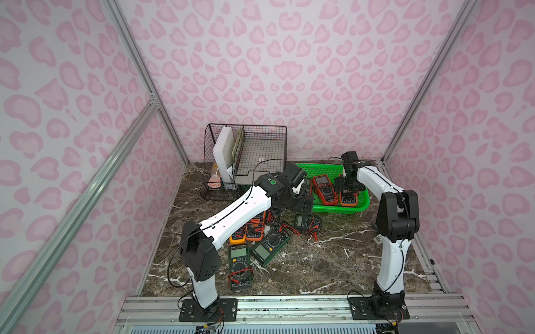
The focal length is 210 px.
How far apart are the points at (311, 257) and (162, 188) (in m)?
0.791
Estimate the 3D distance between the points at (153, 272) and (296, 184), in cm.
69.7
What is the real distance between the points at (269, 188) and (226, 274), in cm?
49.1
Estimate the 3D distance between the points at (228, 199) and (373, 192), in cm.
67.1
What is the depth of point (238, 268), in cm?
81.4
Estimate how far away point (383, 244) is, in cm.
62.7
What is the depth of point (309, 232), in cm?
92.4
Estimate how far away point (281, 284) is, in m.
0.807
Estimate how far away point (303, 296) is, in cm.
78.7
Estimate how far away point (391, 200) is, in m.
0.564
